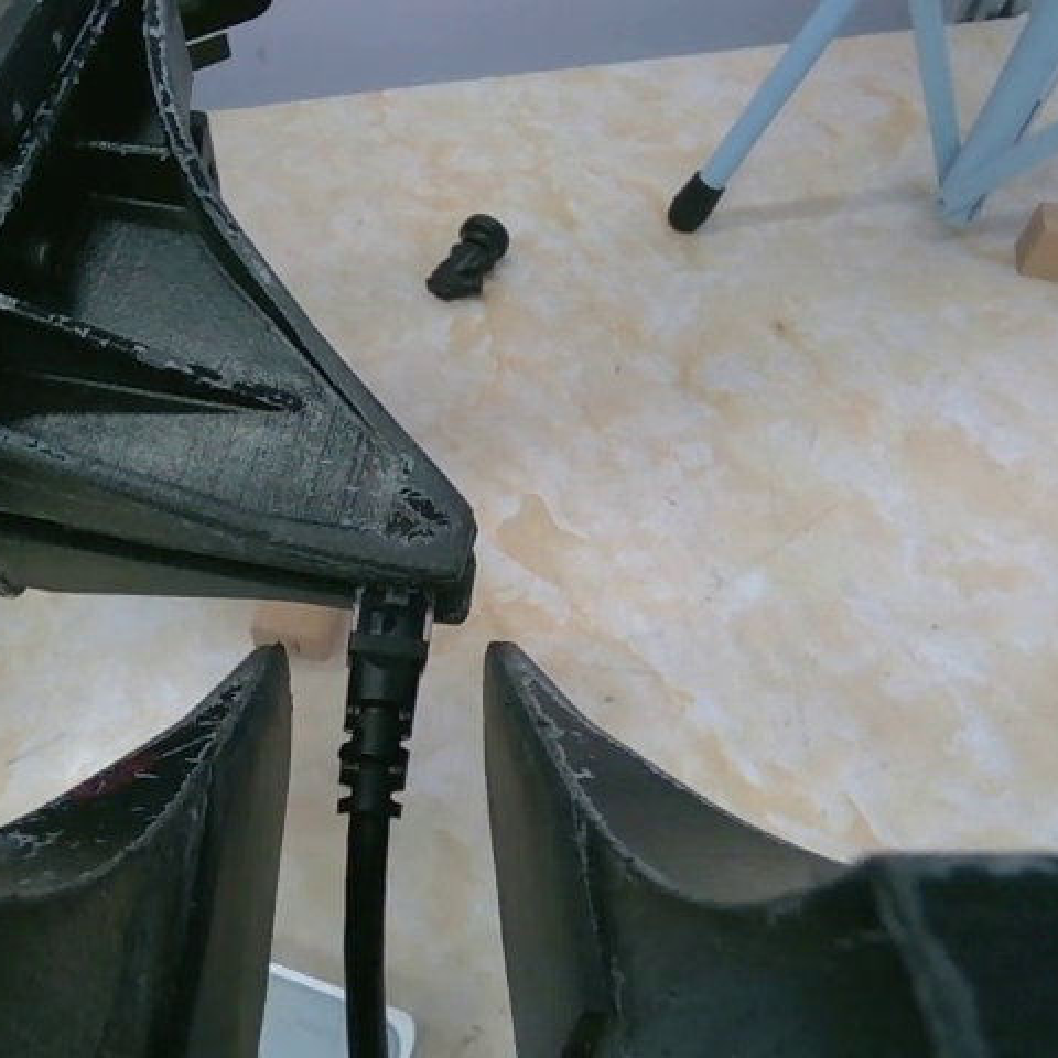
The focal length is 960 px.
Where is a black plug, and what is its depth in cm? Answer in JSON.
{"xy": [457, 281], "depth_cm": 43.1}
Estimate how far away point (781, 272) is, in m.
0.454
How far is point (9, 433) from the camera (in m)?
0.126
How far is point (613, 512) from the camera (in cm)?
36.4
